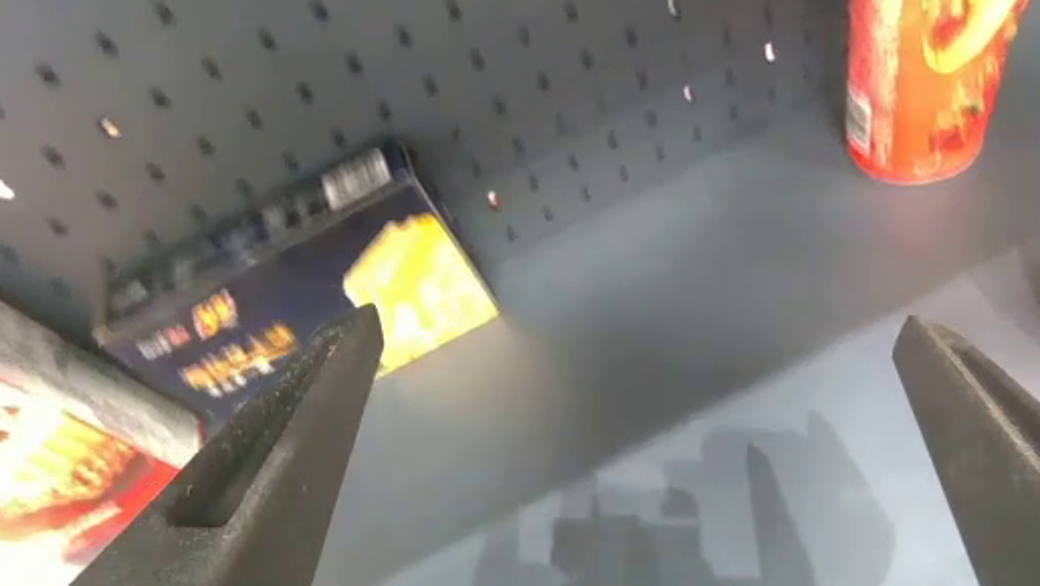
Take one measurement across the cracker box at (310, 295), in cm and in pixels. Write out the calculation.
Physical size ≈ 16.2 cm
Edges: (145, 380), (445, 226)
Apparent size = sqrt((445 - 145)^2 + (380 - 226)^2) = 337 px
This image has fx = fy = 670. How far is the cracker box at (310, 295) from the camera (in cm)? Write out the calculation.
Distance from the camera = focal length * physical size / apparent size = 670 * 16.2 / 337 = 32.2 cm
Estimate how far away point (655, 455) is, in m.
0.31
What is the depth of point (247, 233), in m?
0.31
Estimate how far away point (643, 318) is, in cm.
35.8
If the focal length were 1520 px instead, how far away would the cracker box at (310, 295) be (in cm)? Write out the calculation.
Distance from the camera = focal length * physical size / apparent size = 1520 * 16.2 / 337 = 73.1 cm
